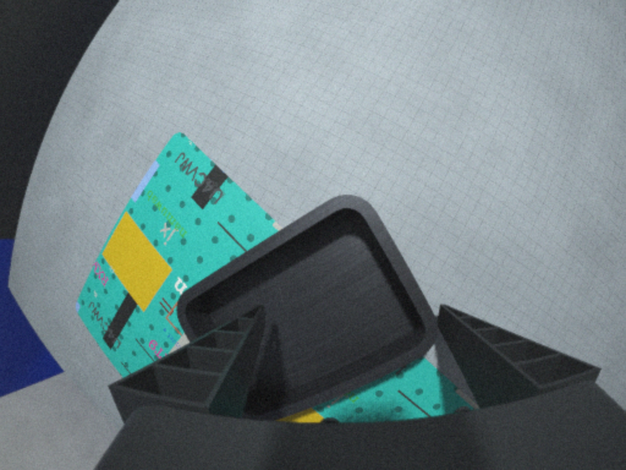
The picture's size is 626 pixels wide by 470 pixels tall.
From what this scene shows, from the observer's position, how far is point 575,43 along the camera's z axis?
0.487 ft

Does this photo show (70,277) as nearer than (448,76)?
No

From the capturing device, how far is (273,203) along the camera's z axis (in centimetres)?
19.5

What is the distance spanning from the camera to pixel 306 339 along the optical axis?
187 millimetres

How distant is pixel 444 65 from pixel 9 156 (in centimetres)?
58.5

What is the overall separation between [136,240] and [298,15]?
0.218 meters

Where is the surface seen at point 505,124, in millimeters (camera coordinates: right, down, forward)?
(128, -73, 165)

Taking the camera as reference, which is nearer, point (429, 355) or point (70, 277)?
point (429, 355)

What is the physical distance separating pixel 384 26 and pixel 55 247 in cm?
36.8

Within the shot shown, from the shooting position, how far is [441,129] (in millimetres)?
174

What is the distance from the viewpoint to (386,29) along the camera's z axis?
0.180 m

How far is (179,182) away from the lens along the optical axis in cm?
20.8

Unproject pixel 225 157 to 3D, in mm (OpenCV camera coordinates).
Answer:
(-61, -54, 201)

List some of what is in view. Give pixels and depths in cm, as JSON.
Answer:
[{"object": "tray", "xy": [318, 307], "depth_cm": 18.6}]

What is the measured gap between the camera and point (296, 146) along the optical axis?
19.2 cm

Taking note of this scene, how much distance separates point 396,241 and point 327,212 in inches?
2.02

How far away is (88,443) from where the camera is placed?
36.1 centimetres

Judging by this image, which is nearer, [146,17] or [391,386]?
[391,386]
